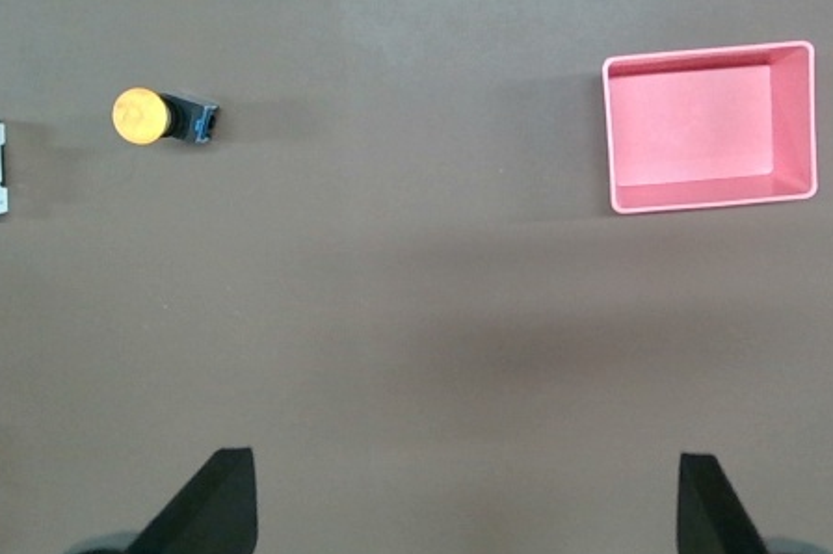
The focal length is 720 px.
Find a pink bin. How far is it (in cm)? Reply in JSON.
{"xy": [709, 123], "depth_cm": 56.4}
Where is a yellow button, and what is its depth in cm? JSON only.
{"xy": [138, 112], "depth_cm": 49.4}
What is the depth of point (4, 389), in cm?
61.4
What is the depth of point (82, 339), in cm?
60.5
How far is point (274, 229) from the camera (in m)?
0.586
